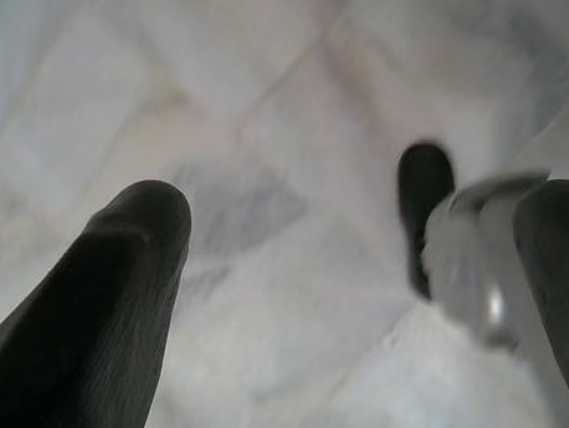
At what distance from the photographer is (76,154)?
656 mm

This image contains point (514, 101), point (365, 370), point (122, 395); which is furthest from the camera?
point (365, 370)

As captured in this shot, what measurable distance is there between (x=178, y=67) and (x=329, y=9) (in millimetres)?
201

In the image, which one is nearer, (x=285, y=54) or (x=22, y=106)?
(x=285, y=54)

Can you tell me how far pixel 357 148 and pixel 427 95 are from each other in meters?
0.106

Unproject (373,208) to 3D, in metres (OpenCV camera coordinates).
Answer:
(0.109, -0.007, 0.604)

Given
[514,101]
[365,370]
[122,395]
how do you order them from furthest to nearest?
[365,370] → [514,101] → [122,395]

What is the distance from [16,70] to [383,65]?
18.53 inches

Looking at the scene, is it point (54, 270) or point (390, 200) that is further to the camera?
point (390, 200)

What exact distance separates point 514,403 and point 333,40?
0.493m

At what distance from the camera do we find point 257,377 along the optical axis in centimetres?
65.2

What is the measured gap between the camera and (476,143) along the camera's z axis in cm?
57.7

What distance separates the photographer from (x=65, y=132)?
0.655 metres

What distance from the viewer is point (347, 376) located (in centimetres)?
63.3

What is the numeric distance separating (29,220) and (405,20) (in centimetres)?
54.5

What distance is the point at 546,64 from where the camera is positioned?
0.556 metres

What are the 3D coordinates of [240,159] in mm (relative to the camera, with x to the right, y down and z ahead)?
(-54, -68, 624)

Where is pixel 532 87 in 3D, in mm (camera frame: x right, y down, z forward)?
(294, -149, 561)

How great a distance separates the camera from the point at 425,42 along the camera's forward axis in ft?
1.881

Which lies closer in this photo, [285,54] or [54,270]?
[54,270]

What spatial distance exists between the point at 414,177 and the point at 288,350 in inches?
10.53

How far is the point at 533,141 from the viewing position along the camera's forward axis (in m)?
0.568

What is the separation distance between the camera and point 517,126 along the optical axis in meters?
0.568
